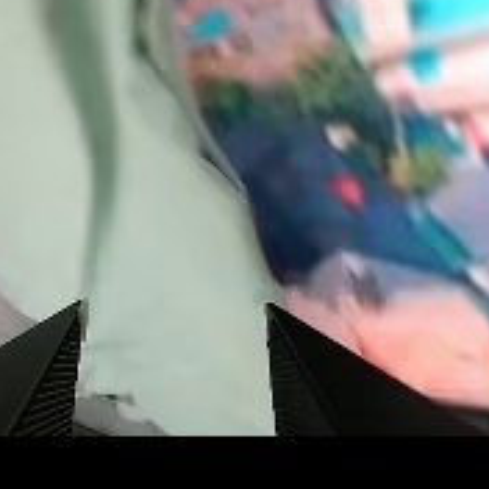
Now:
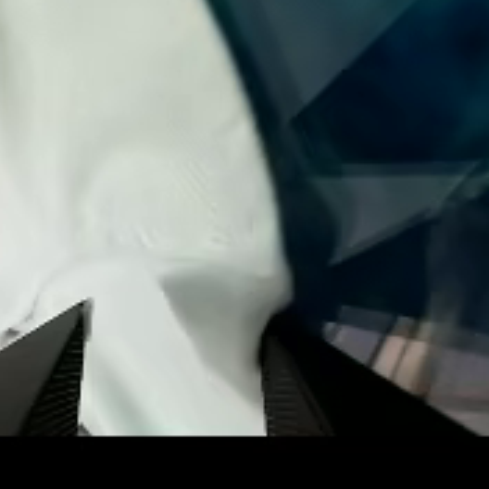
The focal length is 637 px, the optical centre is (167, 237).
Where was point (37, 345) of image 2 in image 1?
on the gripper
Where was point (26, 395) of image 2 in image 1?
on the gripper
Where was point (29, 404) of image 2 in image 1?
on the gripper
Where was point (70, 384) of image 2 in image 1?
on the gripper
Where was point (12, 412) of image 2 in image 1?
on the gripper
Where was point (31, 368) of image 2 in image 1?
on the gripper
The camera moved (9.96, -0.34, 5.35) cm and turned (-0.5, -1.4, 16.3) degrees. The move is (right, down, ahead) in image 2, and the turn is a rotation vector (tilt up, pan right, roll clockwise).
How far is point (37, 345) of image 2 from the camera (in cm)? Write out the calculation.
In image 1: it moves with the camera, so can't triangulate
Estimated depth ≈ 15.9 cm
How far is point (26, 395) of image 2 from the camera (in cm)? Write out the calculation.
In image 1: it moves with the camera, so can't triangulate
Estimated depth ≈ 13.8 cm
